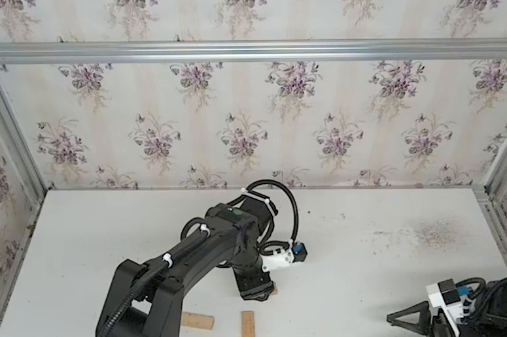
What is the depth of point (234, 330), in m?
0.971
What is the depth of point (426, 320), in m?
0.878
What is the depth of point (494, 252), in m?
1.122
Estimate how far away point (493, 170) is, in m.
1.248
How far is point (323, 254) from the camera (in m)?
1.101
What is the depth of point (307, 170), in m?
1.247
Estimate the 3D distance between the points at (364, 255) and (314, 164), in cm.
27.3
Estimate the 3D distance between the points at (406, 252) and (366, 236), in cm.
10.0
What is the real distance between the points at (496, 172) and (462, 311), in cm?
59.5
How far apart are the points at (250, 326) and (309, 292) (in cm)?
15.4
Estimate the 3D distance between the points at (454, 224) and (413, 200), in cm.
12.0
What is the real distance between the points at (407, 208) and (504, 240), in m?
0.238
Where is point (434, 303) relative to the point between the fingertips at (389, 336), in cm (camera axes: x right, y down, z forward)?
5.7, -6.8, -6.2
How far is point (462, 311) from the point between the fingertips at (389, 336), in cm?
12.9
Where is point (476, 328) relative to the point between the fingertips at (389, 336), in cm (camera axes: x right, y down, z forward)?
14.0, -2.0, -3.1
